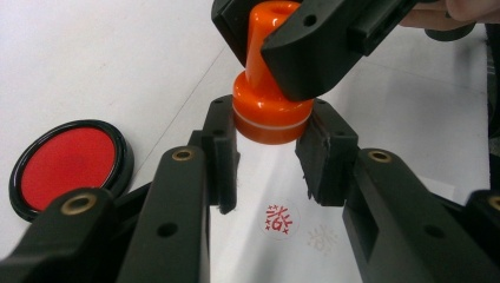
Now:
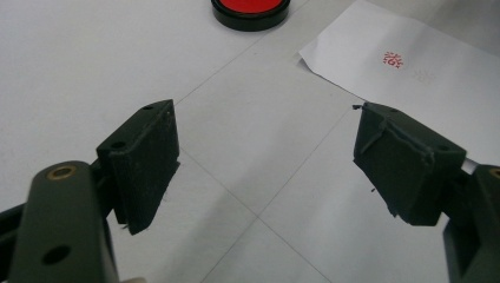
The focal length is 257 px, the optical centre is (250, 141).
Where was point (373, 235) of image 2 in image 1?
out of view
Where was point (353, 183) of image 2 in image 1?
out of view
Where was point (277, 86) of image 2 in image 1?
out of view
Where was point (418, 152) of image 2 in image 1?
on the gripper
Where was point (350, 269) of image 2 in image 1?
out of view
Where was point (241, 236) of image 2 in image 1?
out of view
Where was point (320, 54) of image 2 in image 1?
hidden
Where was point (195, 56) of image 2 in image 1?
out of view
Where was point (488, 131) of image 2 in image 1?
out of view
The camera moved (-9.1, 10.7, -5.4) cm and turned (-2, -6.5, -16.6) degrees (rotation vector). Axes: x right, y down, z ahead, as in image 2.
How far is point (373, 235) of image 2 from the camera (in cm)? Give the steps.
In image 1: out of view, so can't triangulate
Depth ≈ 13.6 cm
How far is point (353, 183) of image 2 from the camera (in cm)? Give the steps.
In image 1: out of view, so can't triangulate
Depth ≈ 15.0 cm
